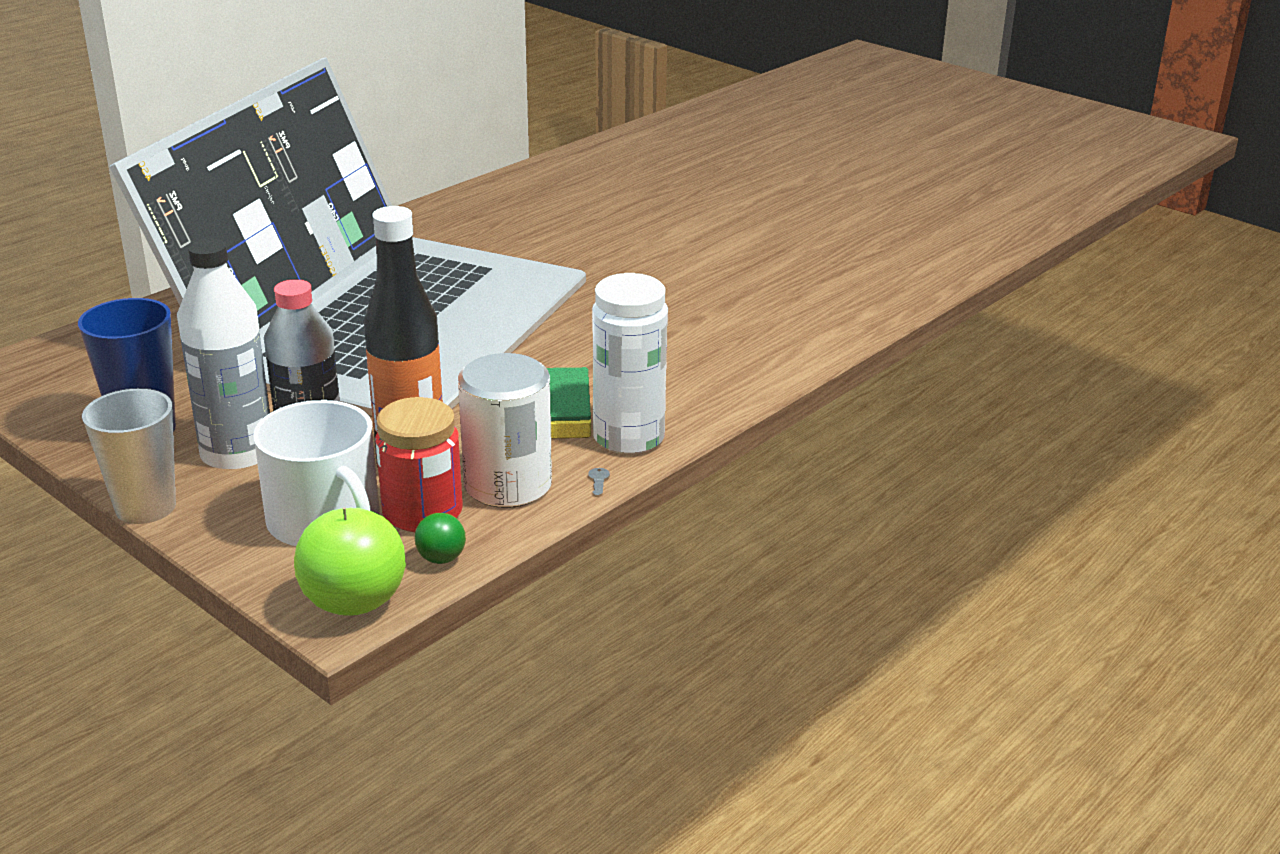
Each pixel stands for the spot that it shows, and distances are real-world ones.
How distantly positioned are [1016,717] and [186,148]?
4.780 feet

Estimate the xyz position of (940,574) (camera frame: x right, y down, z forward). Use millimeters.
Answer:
(505, 248, 2550)

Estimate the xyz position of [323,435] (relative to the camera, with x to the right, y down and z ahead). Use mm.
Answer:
(-262, 7, 1255)

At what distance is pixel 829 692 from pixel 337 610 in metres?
1.317

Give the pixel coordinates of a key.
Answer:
(598,480)

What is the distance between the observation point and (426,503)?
1.205 meters

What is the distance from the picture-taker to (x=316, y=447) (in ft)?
4.134

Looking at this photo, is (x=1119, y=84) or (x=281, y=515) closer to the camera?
(x=281, y=515)

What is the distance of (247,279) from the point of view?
147.5cm

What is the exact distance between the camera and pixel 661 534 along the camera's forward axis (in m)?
2.640

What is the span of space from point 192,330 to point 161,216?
0.679 ft

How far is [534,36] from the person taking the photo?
511.8 cm

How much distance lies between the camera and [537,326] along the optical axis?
1.528 meters

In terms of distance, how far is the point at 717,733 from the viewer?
221.3 centimetres

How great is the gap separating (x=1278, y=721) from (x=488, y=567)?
5.050 feet

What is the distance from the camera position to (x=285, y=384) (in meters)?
1.287

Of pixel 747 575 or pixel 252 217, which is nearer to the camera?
pixel 252 217

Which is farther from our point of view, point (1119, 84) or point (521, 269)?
point (1119, 84)

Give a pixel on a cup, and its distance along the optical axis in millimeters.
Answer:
(130,352), 1277 millimeters
